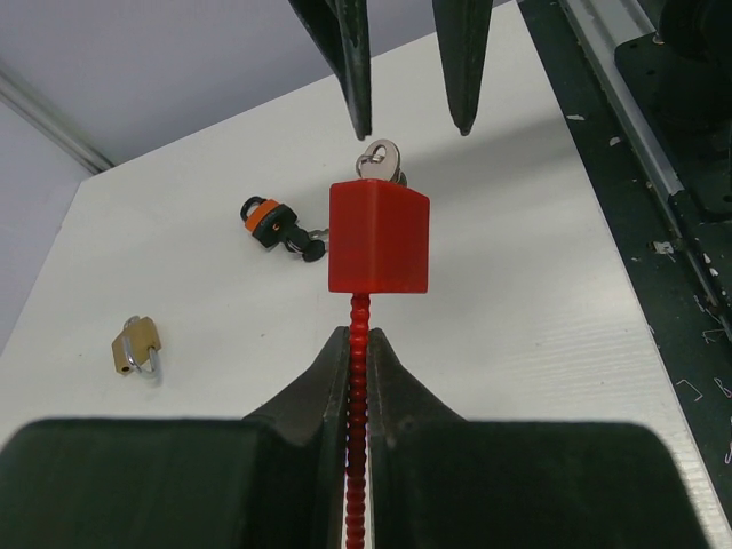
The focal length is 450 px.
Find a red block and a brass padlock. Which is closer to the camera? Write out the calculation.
Red block: at (380, 217), depth ≈ 11.8 cm
Brass padlock: at (135, 348), depth ≈ 43.6 cm
Depths: 11.8 < 43.6
Closer: red block
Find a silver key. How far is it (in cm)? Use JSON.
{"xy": [380, 162], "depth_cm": 12.9}
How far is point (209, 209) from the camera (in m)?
0.536
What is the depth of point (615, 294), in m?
0.295
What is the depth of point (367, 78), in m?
0.138
